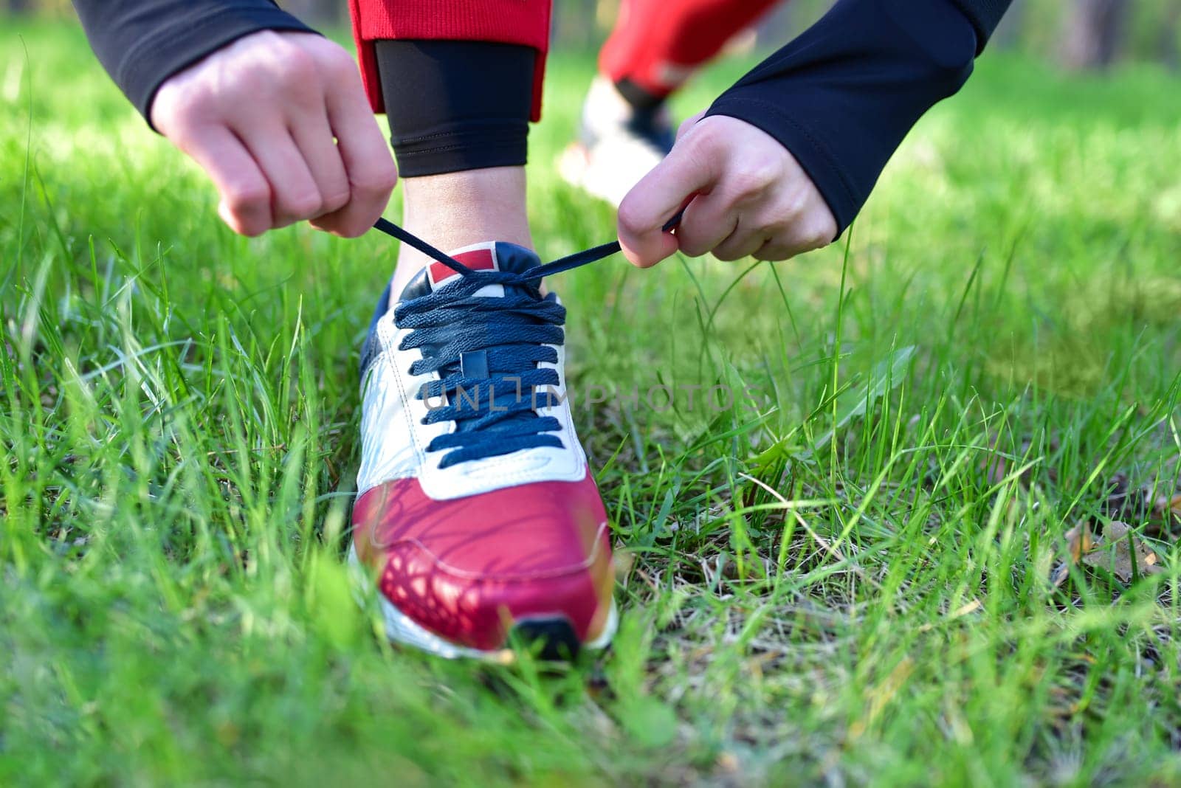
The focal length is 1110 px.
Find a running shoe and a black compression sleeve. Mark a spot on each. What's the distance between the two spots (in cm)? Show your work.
Running shoe: at (477, 470), depth: about 47.8 cm
Black compression sleeve: at (456, 102), depth: about 54.2 cm
Offset across the image: about 17.6 cm
Depth offset = 54.2 - 47.8 = 6.4 cm
Total distance = sqrt(offset across the image^2 + depth offset^2) = sqrt(17.6^2 + 6.4^2) = 18.7 cm
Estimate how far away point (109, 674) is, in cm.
36.2
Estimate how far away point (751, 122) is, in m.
0.470
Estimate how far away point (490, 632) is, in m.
0.426
